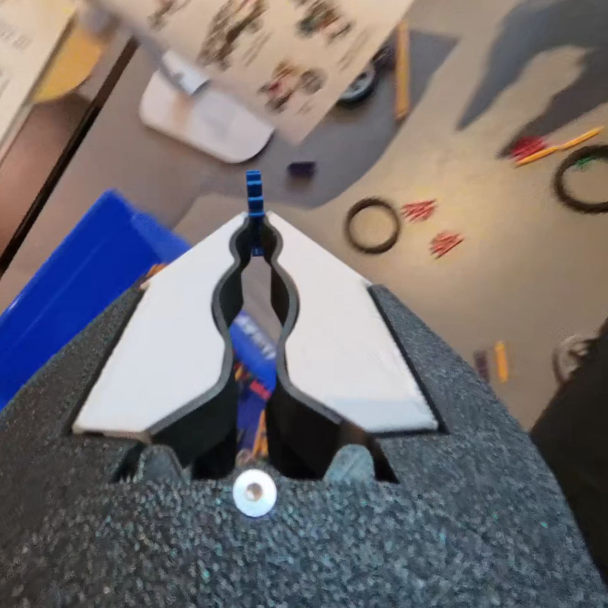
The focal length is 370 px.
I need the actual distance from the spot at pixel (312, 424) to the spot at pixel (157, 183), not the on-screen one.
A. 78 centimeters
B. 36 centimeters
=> B
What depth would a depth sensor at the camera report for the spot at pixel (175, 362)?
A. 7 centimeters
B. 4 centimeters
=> A
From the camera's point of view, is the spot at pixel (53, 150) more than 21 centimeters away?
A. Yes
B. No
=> A
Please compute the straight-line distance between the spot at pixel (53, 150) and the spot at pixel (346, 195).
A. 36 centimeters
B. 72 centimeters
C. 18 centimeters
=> A
